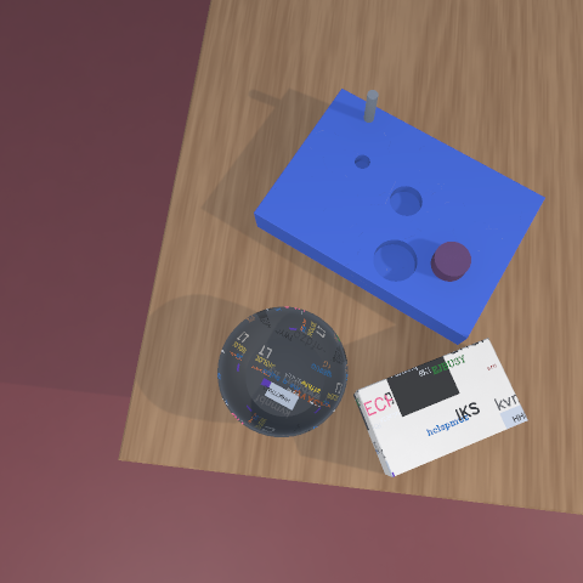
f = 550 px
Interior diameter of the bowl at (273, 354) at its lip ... 10.0 centimetres
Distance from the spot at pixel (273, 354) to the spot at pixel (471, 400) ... 16.7 centimetres
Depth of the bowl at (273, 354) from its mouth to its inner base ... 3.9 centimetres
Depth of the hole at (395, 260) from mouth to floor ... 1.1 centimetres
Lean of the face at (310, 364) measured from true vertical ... 90 degrees
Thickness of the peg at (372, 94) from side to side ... 1.0 centimetres
